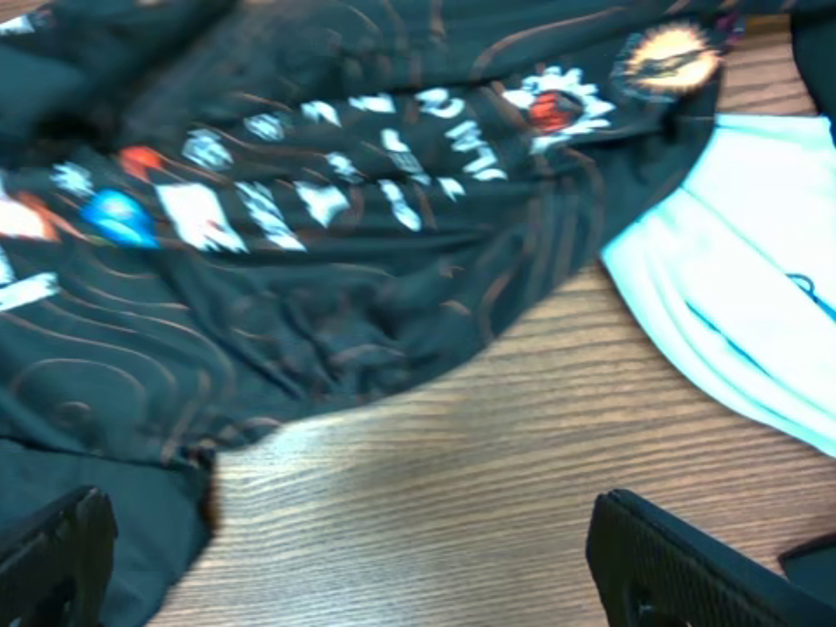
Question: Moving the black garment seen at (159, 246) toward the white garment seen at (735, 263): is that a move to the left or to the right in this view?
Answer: right

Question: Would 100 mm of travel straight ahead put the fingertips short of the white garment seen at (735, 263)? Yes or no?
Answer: yes

